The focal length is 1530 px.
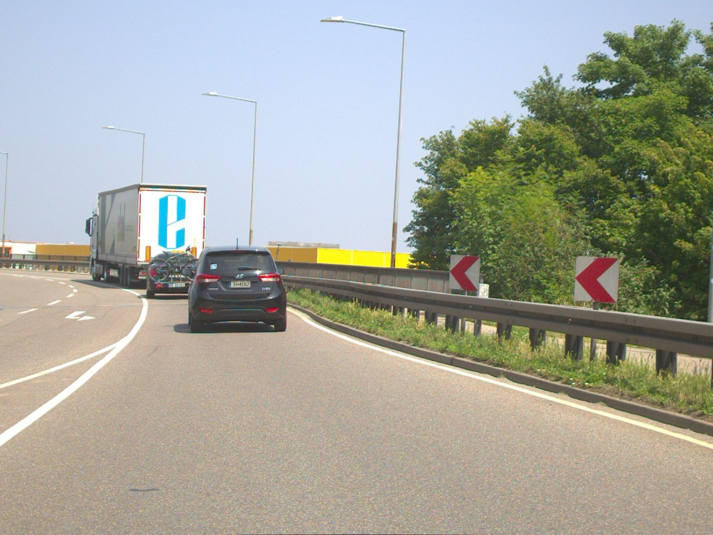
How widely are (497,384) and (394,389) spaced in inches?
55.6

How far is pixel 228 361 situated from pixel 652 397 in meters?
8.11

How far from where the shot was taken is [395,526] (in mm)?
8431

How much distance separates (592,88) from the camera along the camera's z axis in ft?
161

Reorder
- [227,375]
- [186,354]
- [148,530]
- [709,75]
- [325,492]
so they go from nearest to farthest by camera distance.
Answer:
[148,530]
[325,492]
[227,375]
[186,354]
[709,75]

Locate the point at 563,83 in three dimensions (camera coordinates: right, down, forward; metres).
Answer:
(6.10, -5.40, 45.02)

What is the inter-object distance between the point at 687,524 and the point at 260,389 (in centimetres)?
851

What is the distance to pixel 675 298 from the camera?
32748mm

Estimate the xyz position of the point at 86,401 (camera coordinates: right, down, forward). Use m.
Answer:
(-2.70, 1.33, 15.23)

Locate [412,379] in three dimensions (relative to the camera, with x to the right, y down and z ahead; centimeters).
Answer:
(66, 131, 1798)

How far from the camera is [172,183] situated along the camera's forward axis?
188 feet

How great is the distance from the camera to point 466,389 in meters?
16.7

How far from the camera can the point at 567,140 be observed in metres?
43.1

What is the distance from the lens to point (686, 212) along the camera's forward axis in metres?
33.4

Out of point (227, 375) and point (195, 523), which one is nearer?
point (195, 523)

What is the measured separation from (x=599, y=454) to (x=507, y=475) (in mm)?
1454

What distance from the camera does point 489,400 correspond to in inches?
613

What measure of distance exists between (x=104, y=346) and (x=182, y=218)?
111 feet

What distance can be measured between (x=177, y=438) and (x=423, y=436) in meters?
1.99

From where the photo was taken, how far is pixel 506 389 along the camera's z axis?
16.8 metres

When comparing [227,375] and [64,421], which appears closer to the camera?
[64,421]

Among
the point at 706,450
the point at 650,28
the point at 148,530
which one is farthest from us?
the point at 650,28

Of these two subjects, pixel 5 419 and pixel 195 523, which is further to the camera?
pixel 5 419
